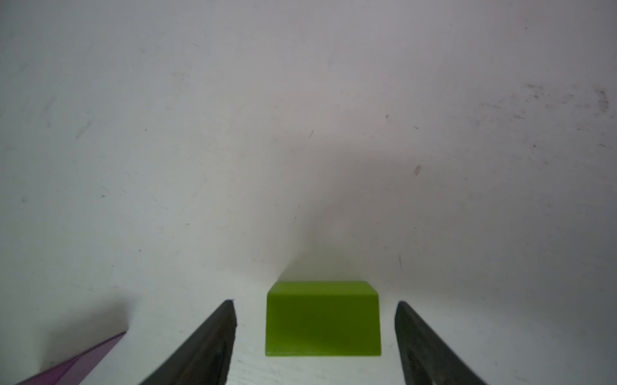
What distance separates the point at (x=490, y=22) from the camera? Estimated at 0.186 metres.
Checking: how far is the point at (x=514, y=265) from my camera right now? About 0.149 metres from the camera.
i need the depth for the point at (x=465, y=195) Its depth is about 0.158 metres.
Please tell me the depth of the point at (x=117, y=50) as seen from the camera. 0.177 metres, roughly.
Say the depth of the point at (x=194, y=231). Maybe 0.151 metres.
